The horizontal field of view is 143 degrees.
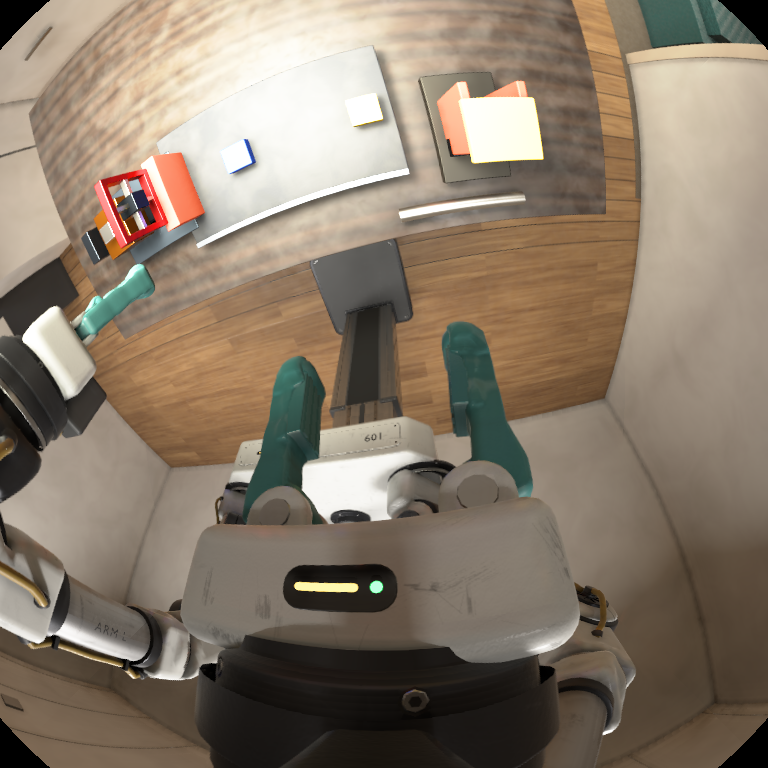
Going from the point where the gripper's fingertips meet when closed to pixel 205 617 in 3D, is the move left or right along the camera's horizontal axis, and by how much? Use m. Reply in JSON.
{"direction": "left", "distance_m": 0.031}

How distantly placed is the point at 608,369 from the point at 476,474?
2.644 metres

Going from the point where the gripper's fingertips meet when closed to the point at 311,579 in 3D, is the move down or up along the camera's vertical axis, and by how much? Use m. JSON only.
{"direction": "down", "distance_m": 0.040}

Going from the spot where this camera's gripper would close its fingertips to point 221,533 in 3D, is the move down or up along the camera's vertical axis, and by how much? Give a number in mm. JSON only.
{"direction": "down", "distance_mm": 39}

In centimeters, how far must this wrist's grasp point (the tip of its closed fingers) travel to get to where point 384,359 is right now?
97.2

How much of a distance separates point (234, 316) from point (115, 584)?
9.264 feet

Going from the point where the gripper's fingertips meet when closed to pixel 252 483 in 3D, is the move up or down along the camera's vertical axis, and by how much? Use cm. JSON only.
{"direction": "down", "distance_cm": 3.8}

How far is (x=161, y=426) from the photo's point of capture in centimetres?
242.7

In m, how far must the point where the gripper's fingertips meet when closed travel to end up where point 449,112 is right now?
0.379

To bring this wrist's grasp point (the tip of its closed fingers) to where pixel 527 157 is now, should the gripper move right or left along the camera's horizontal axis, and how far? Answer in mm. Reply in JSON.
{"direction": "right", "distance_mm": 163}

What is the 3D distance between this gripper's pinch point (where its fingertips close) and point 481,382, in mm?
46

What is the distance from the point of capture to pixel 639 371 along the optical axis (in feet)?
5.419

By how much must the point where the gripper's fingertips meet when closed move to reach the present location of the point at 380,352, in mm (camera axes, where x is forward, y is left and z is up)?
(1007, 11, 108)

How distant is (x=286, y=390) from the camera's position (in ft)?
0.362

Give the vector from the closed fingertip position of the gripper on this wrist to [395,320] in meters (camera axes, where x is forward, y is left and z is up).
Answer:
(1.343, -0.057, 0.299)

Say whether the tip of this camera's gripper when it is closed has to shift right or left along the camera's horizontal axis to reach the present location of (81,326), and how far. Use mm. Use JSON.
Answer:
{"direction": "left", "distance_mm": 171}

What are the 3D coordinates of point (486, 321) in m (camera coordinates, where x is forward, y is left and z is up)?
(1.765, -0.622, 0.379)

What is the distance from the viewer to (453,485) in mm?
65

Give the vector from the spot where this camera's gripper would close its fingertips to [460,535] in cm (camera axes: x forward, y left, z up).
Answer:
(-8.0, -1.4, -3.2)

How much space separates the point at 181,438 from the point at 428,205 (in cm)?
306.7
